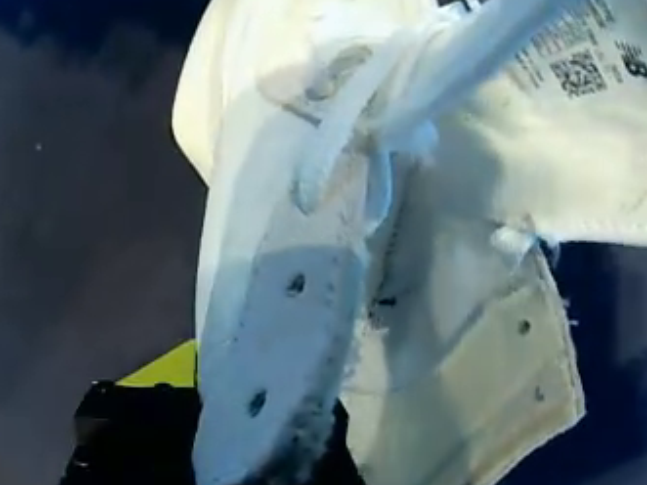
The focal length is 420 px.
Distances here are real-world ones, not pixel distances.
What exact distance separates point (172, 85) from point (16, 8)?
20.1 cm

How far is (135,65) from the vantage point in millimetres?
245

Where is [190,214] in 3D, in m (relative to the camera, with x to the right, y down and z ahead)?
(-0.082, -0.017, 0.246)

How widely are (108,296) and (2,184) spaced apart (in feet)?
0.447

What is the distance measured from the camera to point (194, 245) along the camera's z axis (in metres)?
0.246

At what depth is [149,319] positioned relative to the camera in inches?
9.81

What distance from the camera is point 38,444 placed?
259 millimetres

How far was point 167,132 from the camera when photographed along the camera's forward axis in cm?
24.5

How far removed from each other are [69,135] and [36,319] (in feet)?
0.476

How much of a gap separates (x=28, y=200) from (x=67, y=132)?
63 mm

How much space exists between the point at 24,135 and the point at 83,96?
2.53 inches

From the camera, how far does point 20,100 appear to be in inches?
9.92

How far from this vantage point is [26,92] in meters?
0.251

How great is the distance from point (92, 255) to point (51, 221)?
0.148 ft

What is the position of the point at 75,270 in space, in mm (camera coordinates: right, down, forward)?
(-171, 25, 251)

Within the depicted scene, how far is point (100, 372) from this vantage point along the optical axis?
25.2 cm

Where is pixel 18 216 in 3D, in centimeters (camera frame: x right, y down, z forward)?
(-23.1, -1.4, 25.4)

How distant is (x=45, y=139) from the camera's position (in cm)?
25.1
